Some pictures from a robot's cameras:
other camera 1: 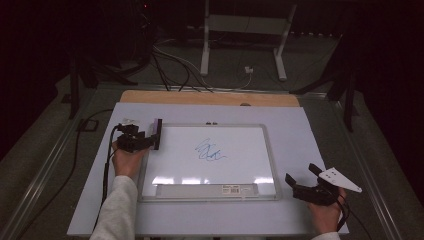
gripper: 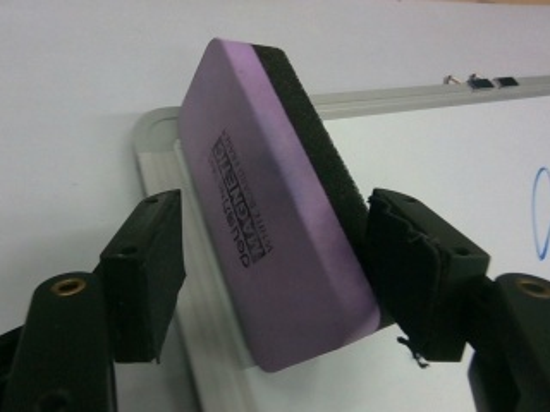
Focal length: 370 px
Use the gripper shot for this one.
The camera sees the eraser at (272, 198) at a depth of 12.1 centimeters.
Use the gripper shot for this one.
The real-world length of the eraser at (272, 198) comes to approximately 10.6 centimeters.
